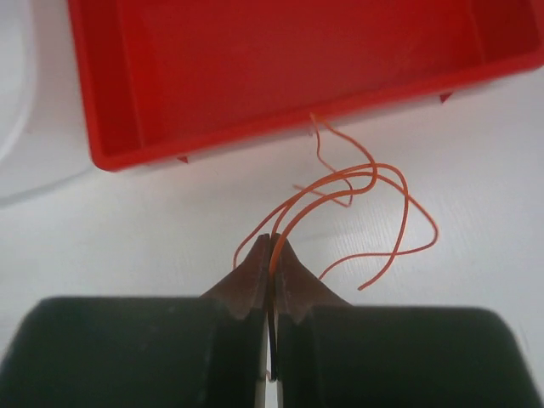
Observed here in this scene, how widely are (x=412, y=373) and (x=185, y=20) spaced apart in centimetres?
48.9

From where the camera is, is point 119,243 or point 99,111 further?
point 119,243

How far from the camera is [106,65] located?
0.38m

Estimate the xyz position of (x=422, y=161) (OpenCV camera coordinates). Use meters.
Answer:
(0.166, -0.052, 0.376)

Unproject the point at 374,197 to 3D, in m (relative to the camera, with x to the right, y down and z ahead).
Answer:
(0.111, -0.011, 0.377)

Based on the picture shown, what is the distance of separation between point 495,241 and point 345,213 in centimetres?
16.2

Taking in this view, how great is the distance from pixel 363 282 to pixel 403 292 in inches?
1.72

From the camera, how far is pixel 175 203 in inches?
15.93

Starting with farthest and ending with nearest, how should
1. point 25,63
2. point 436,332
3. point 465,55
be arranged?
1. point 465,55
2. point 25,63
3. point 436,332

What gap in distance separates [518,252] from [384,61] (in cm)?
25.8

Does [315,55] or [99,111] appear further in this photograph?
[315,55]

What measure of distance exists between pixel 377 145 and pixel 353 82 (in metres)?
0.08

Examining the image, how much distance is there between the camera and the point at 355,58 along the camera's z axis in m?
0.39

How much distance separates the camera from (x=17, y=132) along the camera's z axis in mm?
270

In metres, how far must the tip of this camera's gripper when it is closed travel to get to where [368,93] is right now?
0.23

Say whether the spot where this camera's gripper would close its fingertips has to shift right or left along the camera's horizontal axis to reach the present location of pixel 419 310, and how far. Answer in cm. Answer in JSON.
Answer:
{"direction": "right", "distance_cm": 1.6}

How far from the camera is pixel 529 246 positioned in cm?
35.1

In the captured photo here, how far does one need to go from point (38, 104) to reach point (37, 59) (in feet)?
0.12

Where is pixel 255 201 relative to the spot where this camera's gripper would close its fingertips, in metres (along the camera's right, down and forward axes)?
(-0.024, -0.024, 0.244)

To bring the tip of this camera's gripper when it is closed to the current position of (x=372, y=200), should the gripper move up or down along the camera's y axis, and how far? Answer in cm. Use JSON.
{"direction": "up", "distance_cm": 2.5}

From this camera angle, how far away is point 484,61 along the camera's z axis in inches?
14.06

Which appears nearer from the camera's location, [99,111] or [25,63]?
[25,63]

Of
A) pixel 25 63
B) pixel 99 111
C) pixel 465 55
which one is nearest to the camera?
pixel 25 63

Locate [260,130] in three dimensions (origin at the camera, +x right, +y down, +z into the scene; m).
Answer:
(-0.016, -0.074, 0.319)

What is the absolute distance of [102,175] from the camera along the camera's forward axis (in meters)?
0.42

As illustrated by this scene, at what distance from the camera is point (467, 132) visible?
37.5 cm

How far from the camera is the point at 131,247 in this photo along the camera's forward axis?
40.5 centimetres
